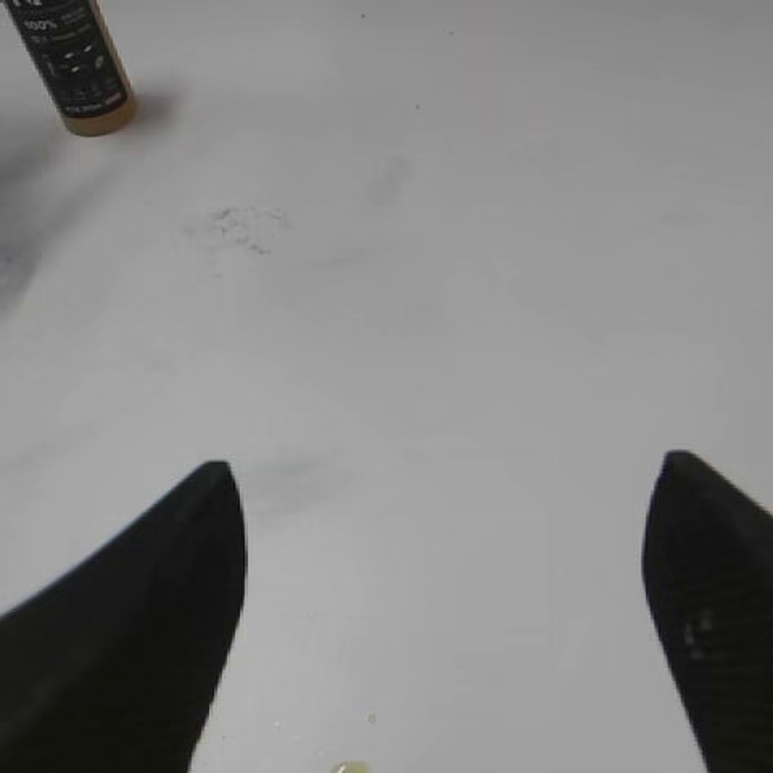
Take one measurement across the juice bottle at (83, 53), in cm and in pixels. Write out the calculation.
Actual size: about 4.8 cm
Edges: (40, 75), (111, 40)
Size in the image = sqrt((111 - 40)^2 + (75 - 40)^2) = 79 px
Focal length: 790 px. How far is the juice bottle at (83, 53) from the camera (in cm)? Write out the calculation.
Distance from the camera = focal length * actual size / size in the image = 790 * 4.8 / 79 = 48.0 cm
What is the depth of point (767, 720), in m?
0.086
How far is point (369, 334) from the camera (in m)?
0.424
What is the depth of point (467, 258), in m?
0.458
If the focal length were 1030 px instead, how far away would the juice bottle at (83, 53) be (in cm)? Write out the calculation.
Distance from the camera = focal length * actual size / size in the image = 1030 * 4.8 / 79 = 62.6 cm
